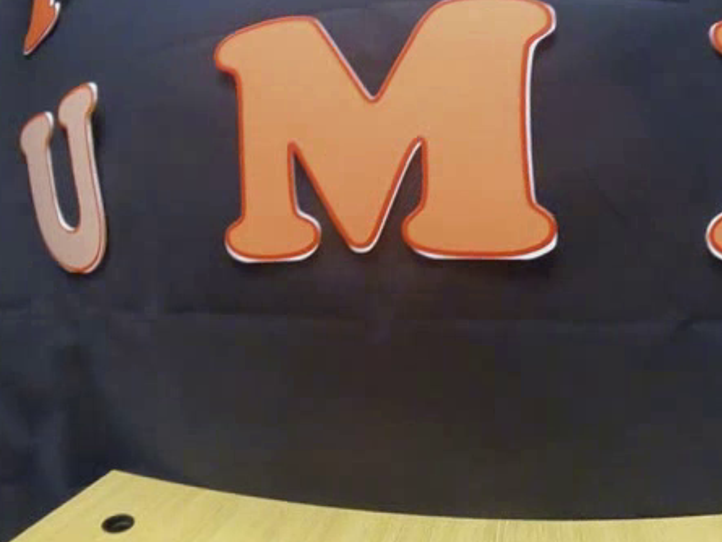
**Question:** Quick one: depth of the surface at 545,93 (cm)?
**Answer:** 44.5 centimeters

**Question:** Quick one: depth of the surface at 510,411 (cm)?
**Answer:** 52.7 centimeters

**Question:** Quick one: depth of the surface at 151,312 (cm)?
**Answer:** 65.3 centimeters

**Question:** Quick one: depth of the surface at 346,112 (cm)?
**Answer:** 50.9 centimeters

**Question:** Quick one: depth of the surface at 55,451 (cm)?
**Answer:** 76.0 centimeters

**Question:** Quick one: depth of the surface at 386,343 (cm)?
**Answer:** 55.5 centimeters

